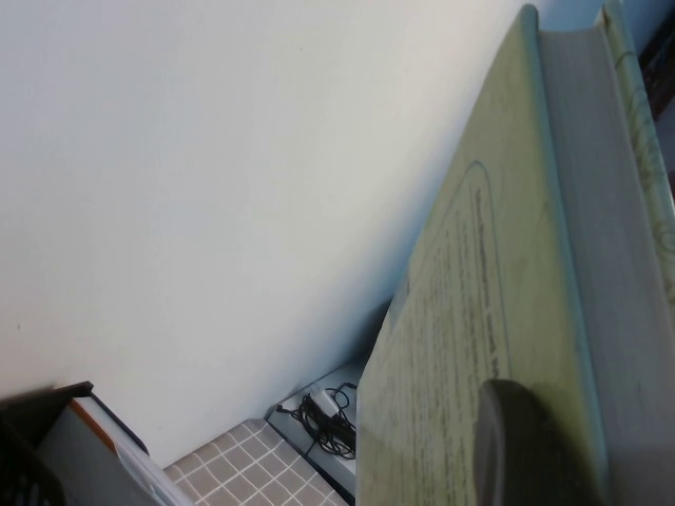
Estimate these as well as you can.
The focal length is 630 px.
From the camera's point of view, is the surface at (71, 132) more than 20 centimetres away?
yep
From the camera's point of view, is the surface at (247, 94) more than 100 centimetres away?
nope
From the camera's point of view, is the surface at (247, 372) more than 130 centimetres away?
nope
From the camera's point of view, is the surface at (151, 83) more than 60 centimetres away?
nope
From the camera's point of view, is the surface at (368, 277) more than 200 centimetres away?
nope
From the camera's point of view, is the surface at (219, 136) more than 100 centimetres away?
nope
Estimate the camera's range to the surface at (387, 256). I need it in cm.
87.8 centimetres
